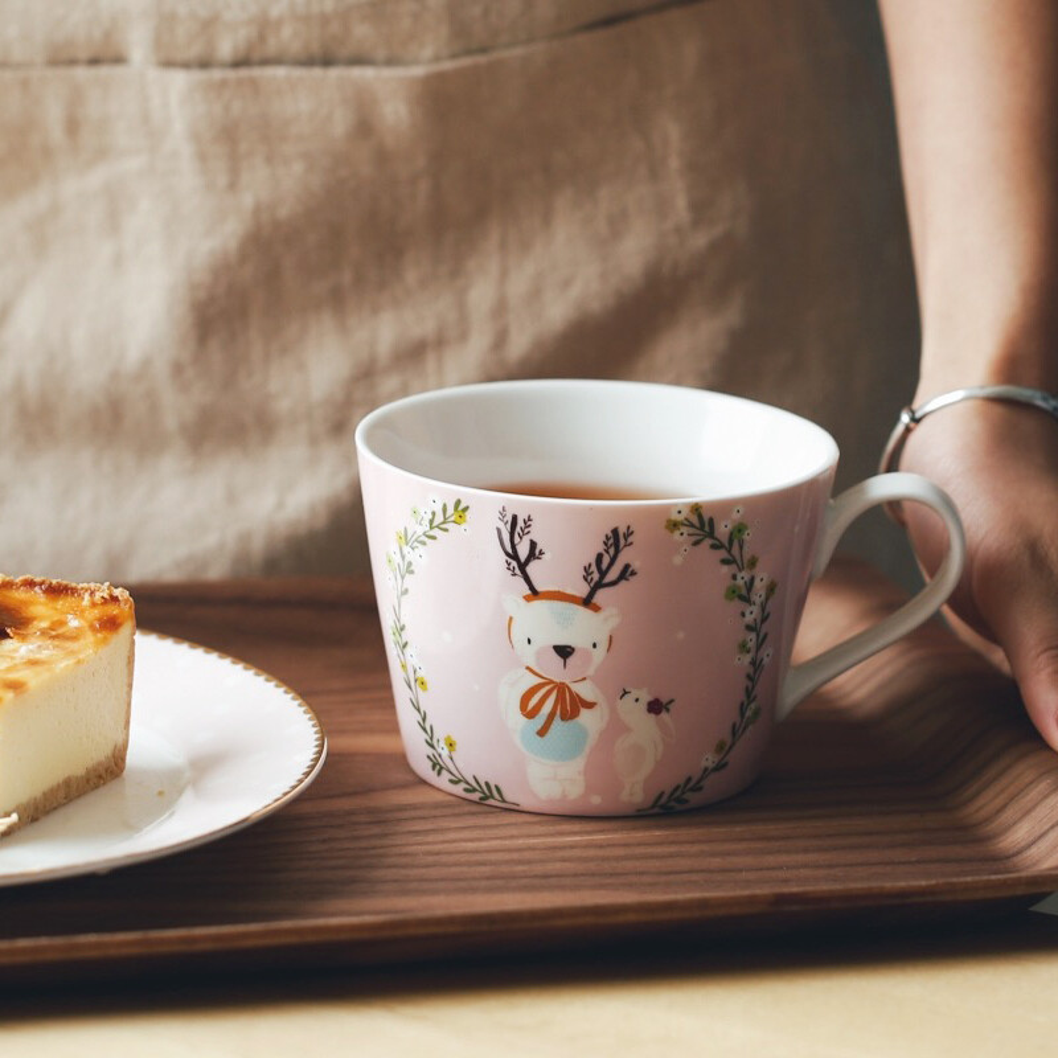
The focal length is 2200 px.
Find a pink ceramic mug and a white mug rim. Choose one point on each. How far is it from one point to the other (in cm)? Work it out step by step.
Pink ceramic mug: pixel (605, 586), depth ≈ 43.9 cm
White mug rim: pixel (597, 386), depth ≈ 52.0 cm
Gap in the image plane ≈ 4.5 cm
Depth gap = 52.0 - 43.9 = 8.1 cm
Distance = sqrt(gap in the image plane^2 + depth gap^2) = sqrt(4.5^2 + 8.1^2) = 9.3 cm
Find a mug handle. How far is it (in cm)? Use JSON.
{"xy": [902, 615], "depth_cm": 49.0}
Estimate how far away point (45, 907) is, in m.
0.406
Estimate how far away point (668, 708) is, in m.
0.454
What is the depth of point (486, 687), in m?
0.454
